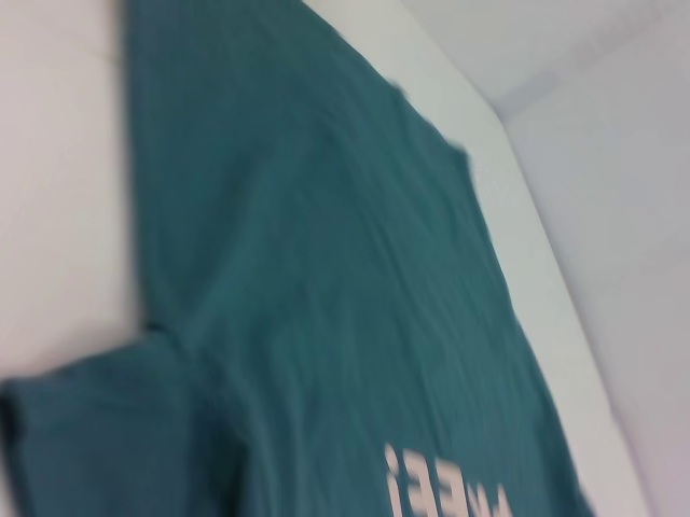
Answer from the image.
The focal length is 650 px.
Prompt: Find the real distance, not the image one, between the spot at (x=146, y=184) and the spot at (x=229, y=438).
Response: 13.1 centimetres

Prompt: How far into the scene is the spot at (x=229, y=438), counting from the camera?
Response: 28.4 centimetres

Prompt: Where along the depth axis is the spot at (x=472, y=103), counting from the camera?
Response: 108.9 centimetres

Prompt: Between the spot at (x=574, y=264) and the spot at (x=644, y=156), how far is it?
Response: 19.2 centimetres

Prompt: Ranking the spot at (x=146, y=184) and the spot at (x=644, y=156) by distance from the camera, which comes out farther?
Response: The spot at (x=644, y=156)

